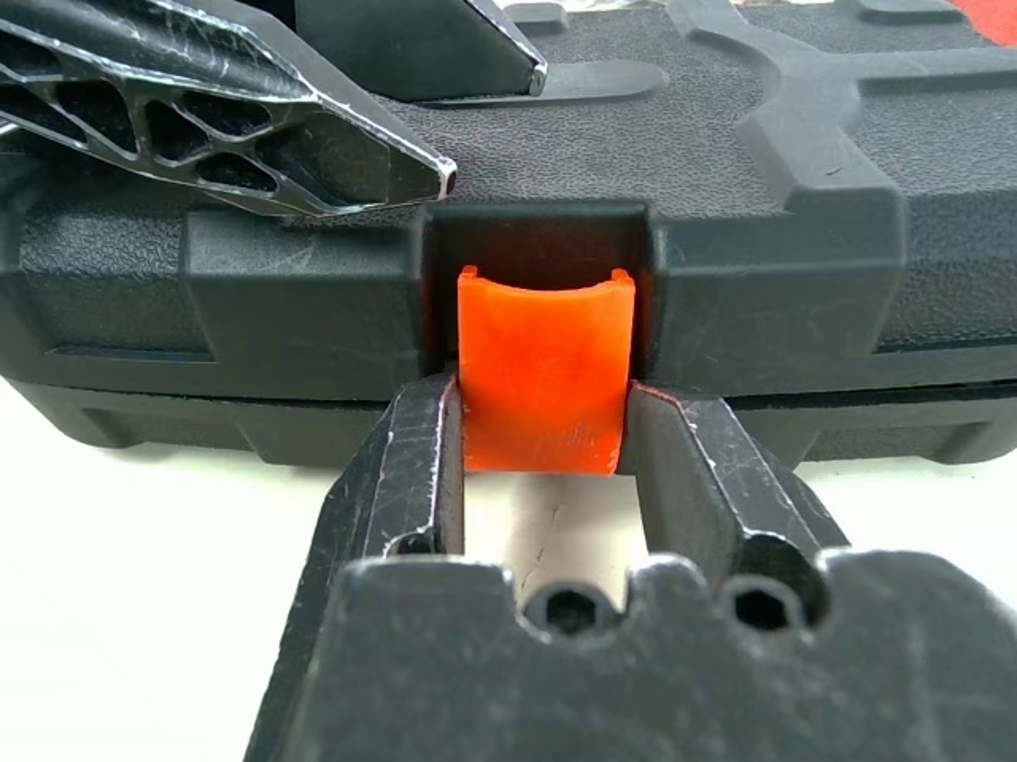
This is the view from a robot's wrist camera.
the orange latch at pixel 542,353 - width	0.028 m
